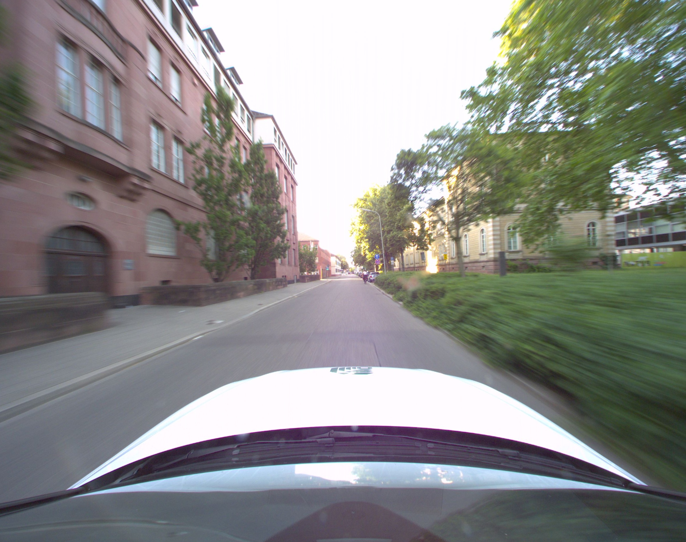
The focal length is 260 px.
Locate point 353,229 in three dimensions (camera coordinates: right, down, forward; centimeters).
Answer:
(125, -862, 5587)

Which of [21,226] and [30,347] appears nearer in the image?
[30,347]

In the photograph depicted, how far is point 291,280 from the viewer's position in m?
32.3

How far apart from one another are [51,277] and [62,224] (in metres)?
1.84

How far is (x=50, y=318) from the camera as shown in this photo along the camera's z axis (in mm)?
5834

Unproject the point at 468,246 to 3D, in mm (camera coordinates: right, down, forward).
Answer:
(19058, -3550, 40412)

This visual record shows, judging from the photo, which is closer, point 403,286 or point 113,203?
point 113,203

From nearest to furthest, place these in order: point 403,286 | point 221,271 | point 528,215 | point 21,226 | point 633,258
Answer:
point 21,226 → point 403,286 → point 221,271 → point 528,215 → point 633,258

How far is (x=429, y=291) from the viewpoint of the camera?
9.56 meters

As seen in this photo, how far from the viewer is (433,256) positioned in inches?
2312

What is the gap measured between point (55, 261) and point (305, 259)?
3477cm

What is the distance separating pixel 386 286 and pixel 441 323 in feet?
42.3

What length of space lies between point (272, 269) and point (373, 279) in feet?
46.6

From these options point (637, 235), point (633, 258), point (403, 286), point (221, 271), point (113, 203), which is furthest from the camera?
point (637, 235)

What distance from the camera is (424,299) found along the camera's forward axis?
9095 mm

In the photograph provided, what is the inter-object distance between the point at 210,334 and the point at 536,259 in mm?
8645

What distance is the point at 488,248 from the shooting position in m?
34.4

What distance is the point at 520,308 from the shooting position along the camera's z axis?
14.0ft

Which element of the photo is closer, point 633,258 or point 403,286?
point 403,286

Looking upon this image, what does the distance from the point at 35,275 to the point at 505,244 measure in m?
39.1

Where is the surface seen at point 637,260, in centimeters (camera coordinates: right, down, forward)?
(3628, -117, 3218)

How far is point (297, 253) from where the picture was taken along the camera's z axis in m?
37.0

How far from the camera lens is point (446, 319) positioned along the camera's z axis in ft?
20.6
